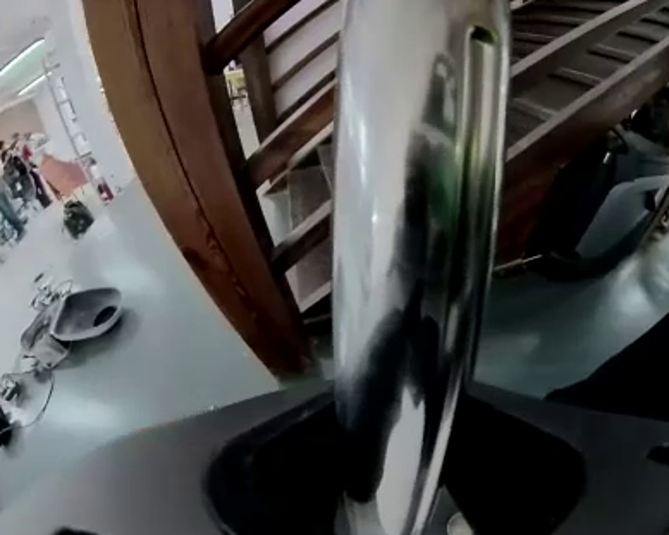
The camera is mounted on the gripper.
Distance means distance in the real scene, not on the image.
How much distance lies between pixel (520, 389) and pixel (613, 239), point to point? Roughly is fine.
88 centimeters

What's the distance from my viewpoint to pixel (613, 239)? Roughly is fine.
82 centimeters

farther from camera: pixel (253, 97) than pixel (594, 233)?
yes

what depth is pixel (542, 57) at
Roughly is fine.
36 centimeters

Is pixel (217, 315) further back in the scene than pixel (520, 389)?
yes

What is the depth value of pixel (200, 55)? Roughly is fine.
30 centimeters

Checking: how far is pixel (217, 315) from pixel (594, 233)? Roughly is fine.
180 centimeters

